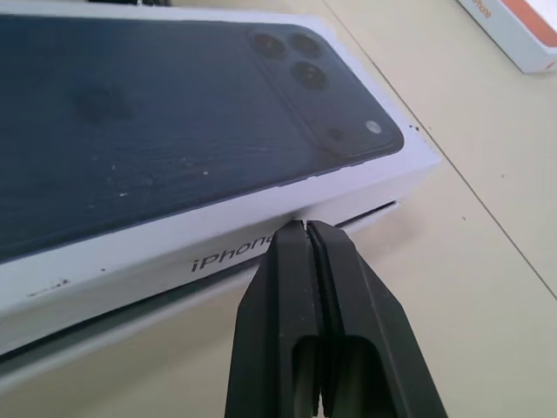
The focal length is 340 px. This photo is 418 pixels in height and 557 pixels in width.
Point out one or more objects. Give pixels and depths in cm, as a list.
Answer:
- white box (113, 277): 7.5 cm

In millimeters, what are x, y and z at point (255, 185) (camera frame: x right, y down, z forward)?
(-5, -7, 96)

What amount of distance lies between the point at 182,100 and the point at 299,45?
0.069m

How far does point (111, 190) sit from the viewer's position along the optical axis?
82mm

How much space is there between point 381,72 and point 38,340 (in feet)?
0.866

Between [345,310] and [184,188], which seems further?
[184,188]

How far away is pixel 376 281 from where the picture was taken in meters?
0.071

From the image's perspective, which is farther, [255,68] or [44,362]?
[255,68]

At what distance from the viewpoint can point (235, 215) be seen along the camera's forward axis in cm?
9.0

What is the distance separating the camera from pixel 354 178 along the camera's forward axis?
113mm

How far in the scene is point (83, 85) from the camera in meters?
0.097

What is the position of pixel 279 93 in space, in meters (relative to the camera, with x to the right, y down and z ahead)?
(0.002, -0.042, 0.125)

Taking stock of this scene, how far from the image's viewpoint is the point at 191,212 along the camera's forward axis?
8.6 centimetres

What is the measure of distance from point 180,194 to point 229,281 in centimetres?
4.0

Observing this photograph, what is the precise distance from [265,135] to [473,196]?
0.169m

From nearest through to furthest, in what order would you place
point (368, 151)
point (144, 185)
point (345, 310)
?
point (345, 310) < point (144, 185) < point (368, 151)

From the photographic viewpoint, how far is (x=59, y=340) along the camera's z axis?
0.288 ft

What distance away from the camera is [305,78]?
0.136 meters
